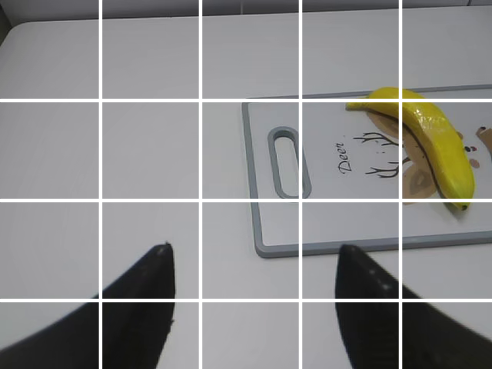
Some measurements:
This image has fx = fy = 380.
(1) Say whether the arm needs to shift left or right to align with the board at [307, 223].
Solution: right
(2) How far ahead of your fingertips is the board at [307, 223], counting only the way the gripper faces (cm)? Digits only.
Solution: 24.6
